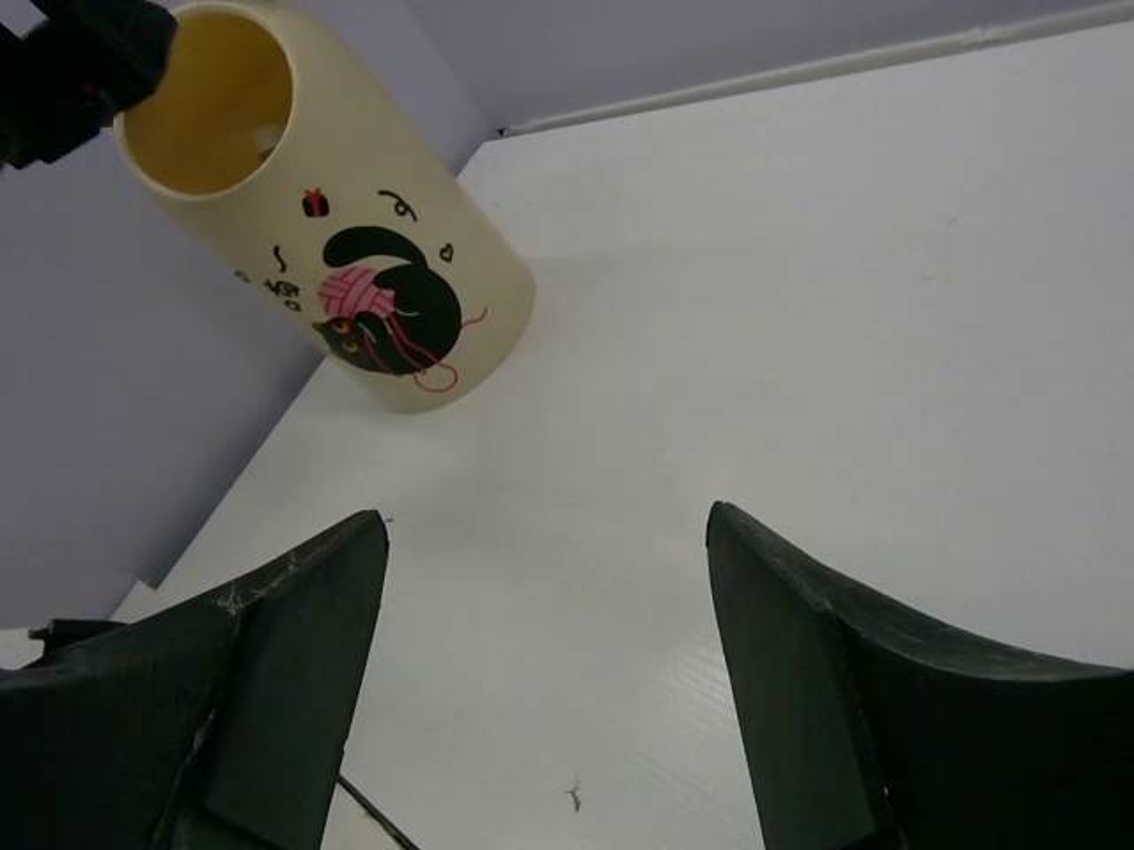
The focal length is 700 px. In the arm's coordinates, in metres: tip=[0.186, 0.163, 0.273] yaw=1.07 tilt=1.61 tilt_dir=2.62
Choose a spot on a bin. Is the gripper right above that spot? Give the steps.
Bin: at (326, 231)
Where the gripper would land: (843, 800)
Error right in the image ~ -0.215 m
Error up in the image ~ 0.351 m
Image right, in the arm's axes = (cos(yaw), sin(yaw)) = (cos(1.07), sin(1.07)) = (0.480, 0.877)
Image up, in the arm's axes = (-sin(yaw), cos(yaw)) = (-0.877, 0.480)
Move = error right * image right + error up * image up = -0.215 * (0.480, 0.877) + 0.351 * (-0.877, 0.480) = (-0.411, -0.020) m
New position = tip + move = (0.186, 0.163) + (-0.411, -0.020) = (-0.225, 0.143) m
Distance to move = sqrt((-0.411)**2 + (-0.020)**2) = 0.411 m
Lined up (within 0.02 m)? 0.411 >= 0.02, so no
